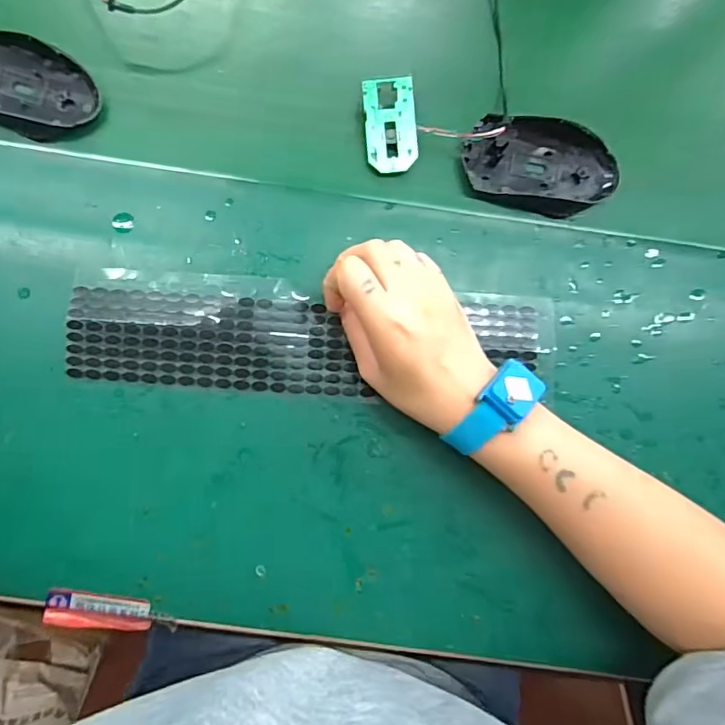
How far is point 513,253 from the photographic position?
36.9 centimetres

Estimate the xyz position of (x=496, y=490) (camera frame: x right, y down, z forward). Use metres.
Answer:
(0.088, 0.085, 0.353)

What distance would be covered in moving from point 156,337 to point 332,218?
0.15m

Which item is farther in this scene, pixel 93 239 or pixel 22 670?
pixel 22 670

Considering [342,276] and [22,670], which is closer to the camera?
[342,276]

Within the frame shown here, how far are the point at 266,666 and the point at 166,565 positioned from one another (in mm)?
93

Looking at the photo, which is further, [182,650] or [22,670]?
[22,670]

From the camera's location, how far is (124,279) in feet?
1.07

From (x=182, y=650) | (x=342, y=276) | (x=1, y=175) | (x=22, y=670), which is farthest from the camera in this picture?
(x=22, y=670)

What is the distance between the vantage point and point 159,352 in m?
0.33

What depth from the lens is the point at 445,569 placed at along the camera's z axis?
35.4cm

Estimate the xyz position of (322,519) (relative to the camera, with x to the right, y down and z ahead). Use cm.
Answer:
(-2.8, 10.3, 34.0)

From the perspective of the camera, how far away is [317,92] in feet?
1.20

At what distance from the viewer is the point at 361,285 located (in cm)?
28.9

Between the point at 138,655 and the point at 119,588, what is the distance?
0.20 metres

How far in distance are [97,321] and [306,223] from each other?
15.8cm

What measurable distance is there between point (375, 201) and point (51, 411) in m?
0.27

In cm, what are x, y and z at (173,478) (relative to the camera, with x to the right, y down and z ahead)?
(-12.6, 7.6, 32.8)

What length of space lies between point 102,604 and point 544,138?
45.2 cm

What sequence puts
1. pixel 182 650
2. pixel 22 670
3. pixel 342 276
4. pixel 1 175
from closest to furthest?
pixel 342 276
pixel 1 175
pixel 182 650
pixel 22 670

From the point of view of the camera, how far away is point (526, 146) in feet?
1.26

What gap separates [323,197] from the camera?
358mm

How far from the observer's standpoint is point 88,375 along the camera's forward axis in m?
0.32
